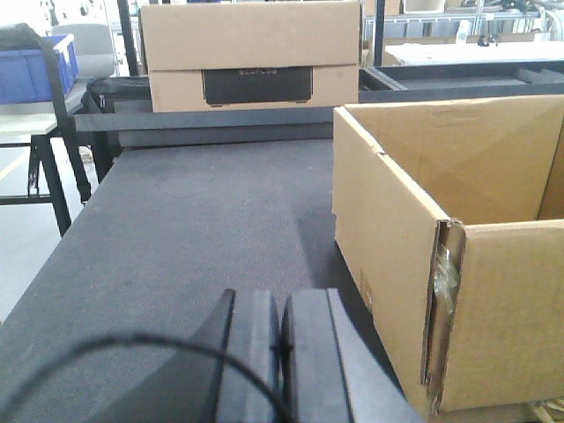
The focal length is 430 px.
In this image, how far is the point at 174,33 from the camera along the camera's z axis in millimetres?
960

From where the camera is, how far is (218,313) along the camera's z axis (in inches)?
3.56

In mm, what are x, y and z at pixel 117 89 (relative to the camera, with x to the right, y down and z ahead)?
(-521, -348, 1473)

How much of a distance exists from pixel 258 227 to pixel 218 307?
1.947 feet

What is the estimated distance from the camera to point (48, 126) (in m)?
1.39

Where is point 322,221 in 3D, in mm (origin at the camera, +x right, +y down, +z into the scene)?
(82, 47, 699)

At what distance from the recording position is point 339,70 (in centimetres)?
107.1

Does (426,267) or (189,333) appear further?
(189,333)

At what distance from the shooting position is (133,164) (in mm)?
966

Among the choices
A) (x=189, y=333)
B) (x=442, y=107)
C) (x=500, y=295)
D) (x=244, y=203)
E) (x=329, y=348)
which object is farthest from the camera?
(x=244, y=203)

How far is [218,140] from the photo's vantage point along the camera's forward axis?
1.06m

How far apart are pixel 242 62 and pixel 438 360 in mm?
832

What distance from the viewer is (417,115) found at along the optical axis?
0.54 meters

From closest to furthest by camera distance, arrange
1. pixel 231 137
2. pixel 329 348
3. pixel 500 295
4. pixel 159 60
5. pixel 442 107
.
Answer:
pixel 329 348
pixel 500 295
pixel 442 107
pixel 159 60
pixel 231 137

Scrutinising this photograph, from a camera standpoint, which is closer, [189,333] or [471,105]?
[189,333]

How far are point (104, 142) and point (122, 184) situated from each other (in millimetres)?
660

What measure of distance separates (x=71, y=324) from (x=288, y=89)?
74.4 cm

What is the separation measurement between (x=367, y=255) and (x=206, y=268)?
22.7 centimetres

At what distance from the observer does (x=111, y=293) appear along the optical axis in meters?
0.55

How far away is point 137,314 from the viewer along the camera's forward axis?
507 mm

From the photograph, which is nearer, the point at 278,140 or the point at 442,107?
the point at 442,107

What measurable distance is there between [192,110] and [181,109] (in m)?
0.03

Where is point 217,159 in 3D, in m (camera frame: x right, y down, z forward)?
(-0.123, -0.075, 0.974)
